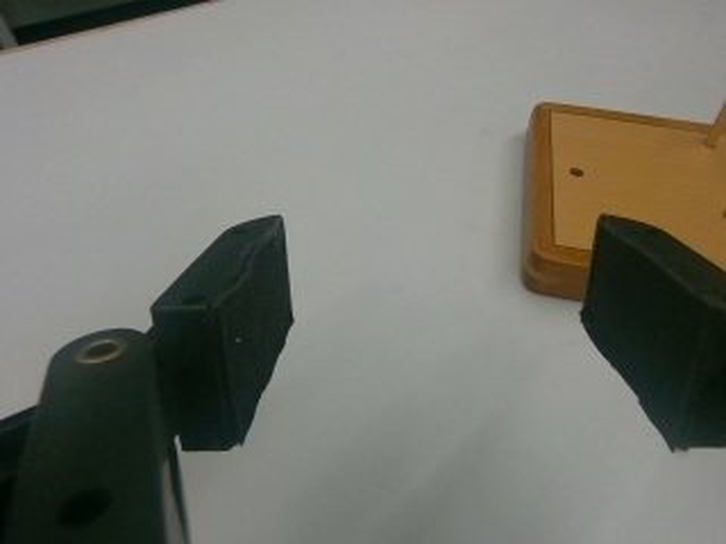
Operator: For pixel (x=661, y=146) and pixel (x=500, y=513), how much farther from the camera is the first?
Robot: about 10.3 centimeters
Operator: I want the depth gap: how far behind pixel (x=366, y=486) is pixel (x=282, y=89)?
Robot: about 16.6 centimeters
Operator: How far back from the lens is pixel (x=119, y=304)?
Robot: about 20.3 centimeters
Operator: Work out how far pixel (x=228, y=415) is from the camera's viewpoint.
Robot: about 7.9 centimeters
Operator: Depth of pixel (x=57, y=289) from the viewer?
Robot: about 20.9 centimeters
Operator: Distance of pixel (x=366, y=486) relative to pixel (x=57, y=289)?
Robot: about 14.8 centimeters
